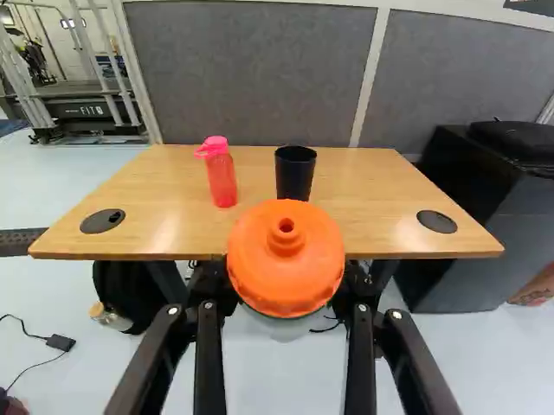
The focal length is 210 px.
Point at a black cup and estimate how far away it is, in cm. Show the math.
Location: (295, 176)
Edges: (275, 170), (313, 174)
Size in the image = sqrt((313 - 275)^2 + (174 - 170)^2) = 38 px
Real size ≈ 8.0 cm
Distance = focal length * real size / size in the image = 210 * 8.0 / 38 = 44.2 cm
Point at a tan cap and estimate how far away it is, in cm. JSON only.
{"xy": [97, 309], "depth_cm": 76.7}
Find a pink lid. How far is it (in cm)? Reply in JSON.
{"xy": [215, 144], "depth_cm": 46.0}
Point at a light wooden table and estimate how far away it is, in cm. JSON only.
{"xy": [164, 203], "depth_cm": 56.4}
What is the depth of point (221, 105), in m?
0.83
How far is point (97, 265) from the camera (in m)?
0.79
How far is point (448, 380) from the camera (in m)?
0.79
